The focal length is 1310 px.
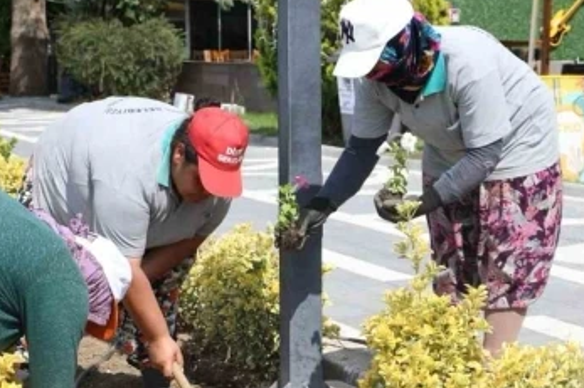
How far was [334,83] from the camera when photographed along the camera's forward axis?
1665cm

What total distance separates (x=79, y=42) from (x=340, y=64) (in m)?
20.1

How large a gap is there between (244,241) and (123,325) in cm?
79

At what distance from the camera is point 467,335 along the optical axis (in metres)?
4.03

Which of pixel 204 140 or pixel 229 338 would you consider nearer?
pixel 204 140

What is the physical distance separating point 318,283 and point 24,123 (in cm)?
1836

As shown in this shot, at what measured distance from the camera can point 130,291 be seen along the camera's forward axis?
3.64 m

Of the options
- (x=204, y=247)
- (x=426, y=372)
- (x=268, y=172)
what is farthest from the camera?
(x=268, y=172)

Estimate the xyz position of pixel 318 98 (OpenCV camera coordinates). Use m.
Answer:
(0.09, -0.34, 4.59)

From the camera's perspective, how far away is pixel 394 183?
4339 mm

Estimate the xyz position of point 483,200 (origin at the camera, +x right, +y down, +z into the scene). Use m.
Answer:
(0.64, 0.02, 4.35)

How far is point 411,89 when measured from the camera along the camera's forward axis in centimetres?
419

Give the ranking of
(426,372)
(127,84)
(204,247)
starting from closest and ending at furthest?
(426,372), (204,247), (127,84)

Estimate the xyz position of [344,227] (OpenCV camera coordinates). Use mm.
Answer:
(414, 267, 10349)

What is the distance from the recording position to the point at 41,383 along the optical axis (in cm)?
320

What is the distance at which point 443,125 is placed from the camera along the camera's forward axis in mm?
4309

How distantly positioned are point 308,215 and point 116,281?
1.05 meters

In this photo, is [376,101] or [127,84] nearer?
[376,101]

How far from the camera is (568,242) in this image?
9348mm

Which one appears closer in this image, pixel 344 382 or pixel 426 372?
pixel 426 372

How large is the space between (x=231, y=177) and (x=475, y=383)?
0.96 metres

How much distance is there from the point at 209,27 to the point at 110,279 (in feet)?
91.1

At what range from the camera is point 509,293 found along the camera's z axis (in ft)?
14.4
